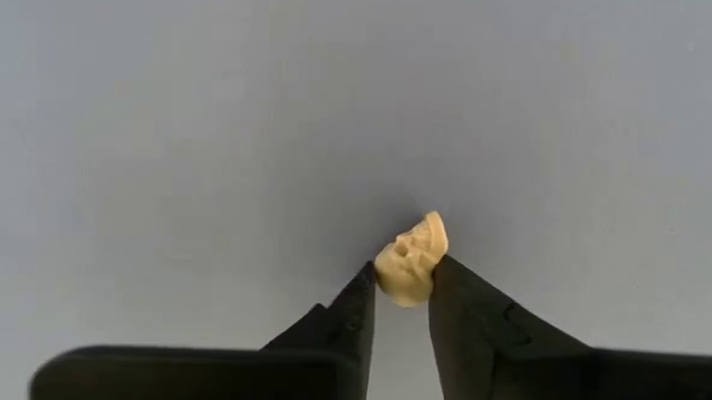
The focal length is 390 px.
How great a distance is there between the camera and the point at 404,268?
97 mm

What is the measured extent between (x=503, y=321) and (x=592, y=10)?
0.075 meters

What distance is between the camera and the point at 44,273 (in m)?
0.102

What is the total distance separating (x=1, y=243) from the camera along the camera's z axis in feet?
0.328

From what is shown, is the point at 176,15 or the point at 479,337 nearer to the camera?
the point at 479,337

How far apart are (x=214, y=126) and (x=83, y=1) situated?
0.126 feet

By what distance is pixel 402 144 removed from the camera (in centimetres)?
9.8

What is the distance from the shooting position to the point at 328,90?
0.094m

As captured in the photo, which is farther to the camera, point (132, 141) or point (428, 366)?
point (428, 366)

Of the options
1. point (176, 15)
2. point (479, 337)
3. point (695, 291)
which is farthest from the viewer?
point (695, 291)

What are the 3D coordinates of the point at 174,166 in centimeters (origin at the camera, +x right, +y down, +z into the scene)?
(-4.5, -0.8, 9.7)

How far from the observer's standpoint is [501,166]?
10.0 cm

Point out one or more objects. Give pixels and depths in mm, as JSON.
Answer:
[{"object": "grey table", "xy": [141, 127], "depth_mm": 94}, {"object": "cream skull trinket", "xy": [411, 261], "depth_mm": 97}]

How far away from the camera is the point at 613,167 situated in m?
0.102

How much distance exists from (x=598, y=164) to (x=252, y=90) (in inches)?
3.49

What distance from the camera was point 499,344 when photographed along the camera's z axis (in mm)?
60

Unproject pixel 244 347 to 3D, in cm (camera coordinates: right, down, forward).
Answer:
(-3.2, 4.2, 11.1)

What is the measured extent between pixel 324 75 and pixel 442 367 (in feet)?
0.232
